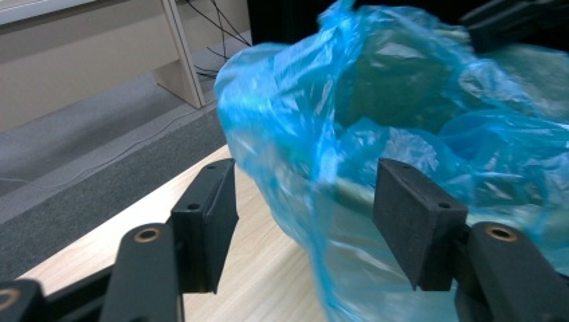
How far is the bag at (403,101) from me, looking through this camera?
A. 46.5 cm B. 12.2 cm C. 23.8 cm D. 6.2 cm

C.

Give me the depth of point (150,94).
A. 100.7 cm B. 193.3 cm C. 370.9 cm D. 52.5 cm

B.

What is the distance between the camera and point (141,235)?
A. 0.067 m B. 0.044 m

A.

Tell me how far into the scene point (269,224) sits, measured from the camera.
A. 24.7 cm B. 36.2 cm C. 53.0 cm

B.

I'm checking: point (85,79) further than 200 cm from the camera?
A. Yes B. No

B.

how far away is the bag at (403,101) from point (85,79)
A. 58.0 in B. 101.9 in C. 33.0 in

A.

